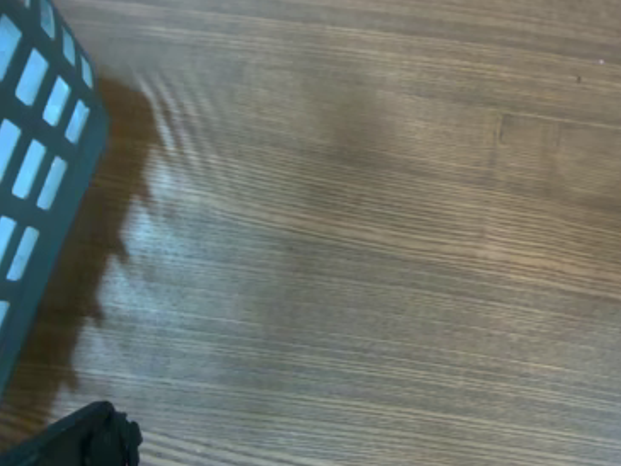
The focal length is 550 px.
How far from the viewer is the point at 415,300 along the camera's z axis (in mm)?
310

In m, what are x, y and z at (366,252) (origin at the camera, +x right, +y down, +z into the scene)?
(0.033, 0.011, 0.319)

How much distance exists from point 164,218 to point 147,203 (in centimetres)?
1.4

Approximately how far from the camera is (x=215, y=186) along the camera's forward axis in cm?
33.8

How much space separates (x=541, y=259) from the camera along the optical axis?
1.007 feet

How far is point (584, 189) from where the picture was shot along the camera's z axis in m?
0.313

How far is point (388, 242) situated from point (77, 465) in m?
0.246

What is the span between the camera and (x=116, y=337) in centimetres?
32.4

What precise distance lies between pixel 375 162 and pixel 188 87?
0.124 metres

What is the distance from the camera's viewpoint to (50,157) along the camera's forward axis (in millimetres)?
282

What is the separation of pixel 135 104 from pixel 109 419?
0.288 meters

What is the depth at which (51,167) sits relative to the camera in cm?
28.6

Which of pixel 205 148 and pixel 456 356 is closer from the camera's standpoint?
pixel 456 356

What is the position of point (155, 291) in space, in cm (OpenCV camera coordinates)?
(-8.5, 3.3, 32.7)

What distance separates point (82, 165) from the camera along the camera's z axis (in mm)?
322

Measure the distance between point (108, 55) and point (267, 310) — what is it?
189 millimetres

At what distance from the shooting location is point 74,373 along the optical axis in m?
0.322

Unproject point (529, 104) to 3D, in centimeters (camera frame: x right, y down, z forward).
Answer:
(13.7, -8.1, 33.0)

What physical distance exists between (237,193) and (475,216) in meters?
0.141
